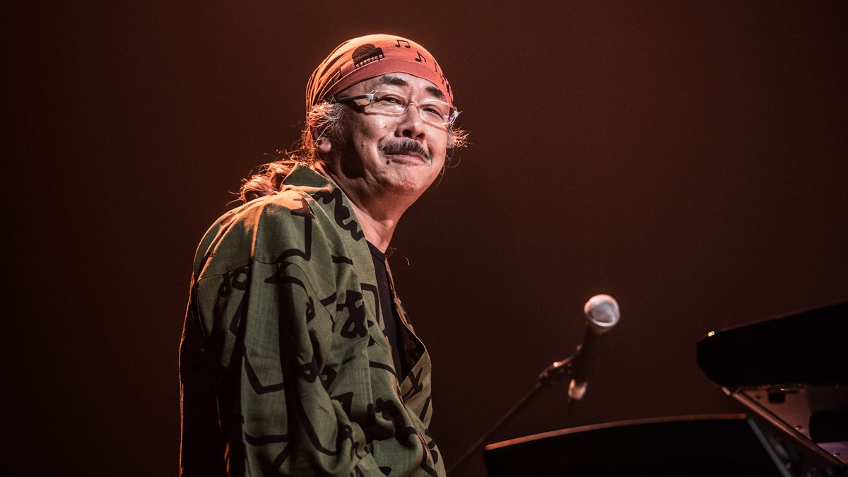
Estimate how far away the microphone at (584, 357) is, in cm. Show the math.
Edges: (603, 293), (580, 400)
True size across the view: about 14.9 cm
Apparent size = sqrt((603 - 580)^2 + (400 - 293)^2) = 109 px
Focal length: about 4130 px
Distance = focal length * true size / apparent size = 4130 * 14.9 / 109 = 564.6 cm
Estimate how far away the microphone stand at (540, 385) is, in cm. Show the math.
Edges: (447, 469), (574, 363)
True size across the view: about 22.9 cm
Apparent size = sqrt((574 - 447)^2 + (469 - 363)^2) = 165 px
Distance = focal length * true size / apparent size = 4130 * 22.9 / 165 = 573.2 cm
